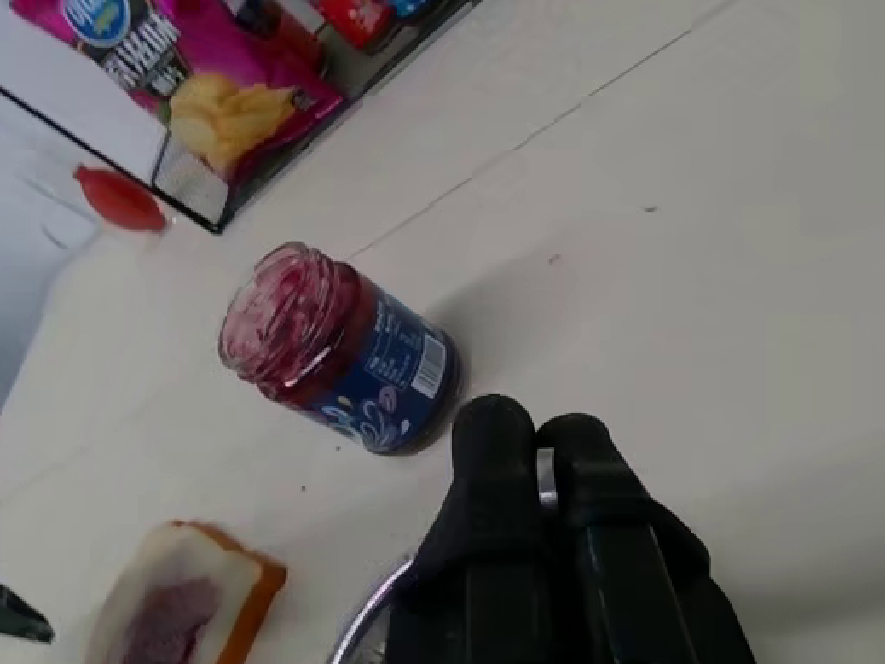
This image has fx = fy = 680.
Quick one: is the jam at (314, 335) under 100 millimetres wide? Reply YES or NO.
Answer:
YES
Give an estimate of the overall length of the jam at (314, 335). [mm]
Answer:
90
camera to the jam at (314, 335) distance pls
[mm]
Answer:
229
